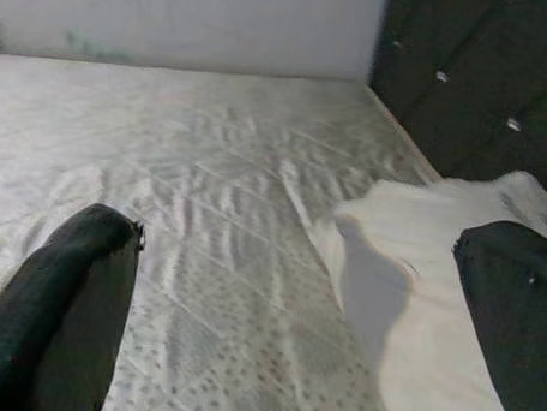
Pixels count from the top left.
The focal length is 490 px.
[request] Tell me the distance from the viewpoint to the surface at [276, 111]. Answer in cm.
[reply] 115.8 centimeters
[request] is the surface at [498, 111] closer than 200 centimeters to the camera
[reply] yes
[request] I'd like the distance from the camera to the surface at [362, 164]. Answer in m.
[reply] 0.988 meters
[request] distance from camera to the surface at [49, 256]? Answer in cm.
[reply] 7.3 centimeters
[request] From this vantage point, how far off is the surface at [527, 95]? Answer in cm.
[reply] 74.0 centimeters
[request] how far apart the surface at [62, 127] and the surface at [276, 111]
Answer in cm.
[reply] 47.3 centimeters
